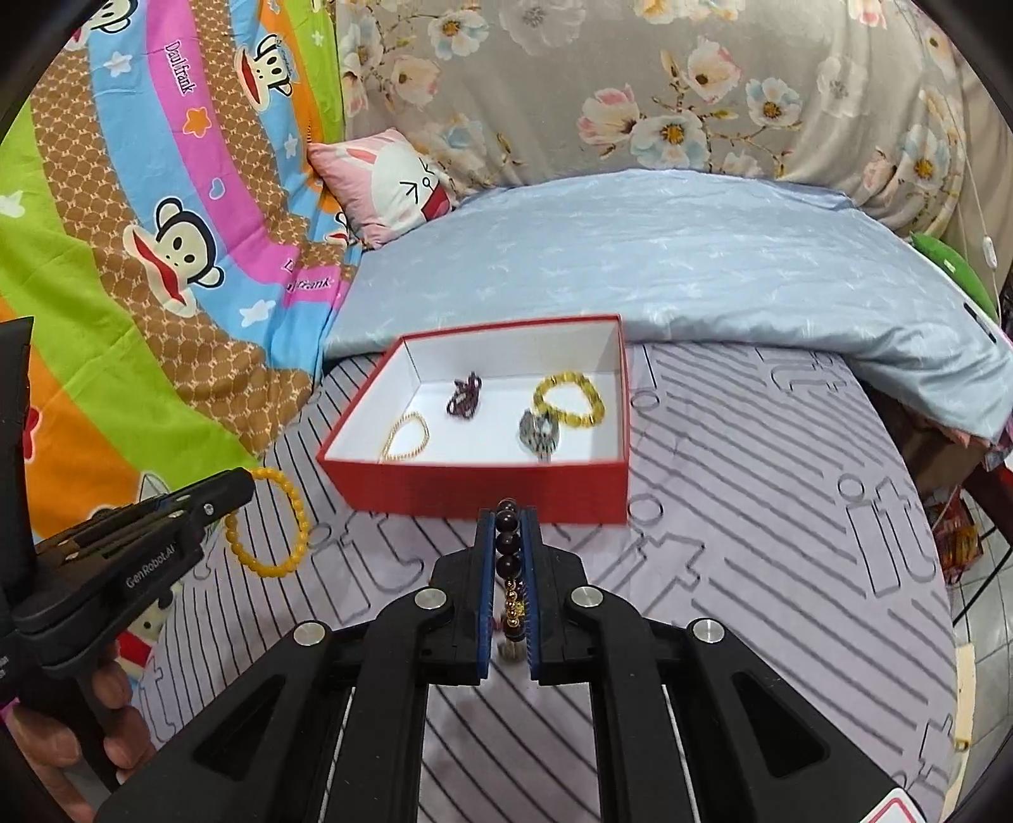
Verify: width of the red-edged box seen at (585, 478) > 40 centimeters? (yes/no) No
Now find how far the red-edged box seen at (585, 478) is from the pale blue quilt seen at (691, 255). Around 44.6 centimeters
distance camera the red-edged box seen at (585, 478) Around 22.7 centimeters
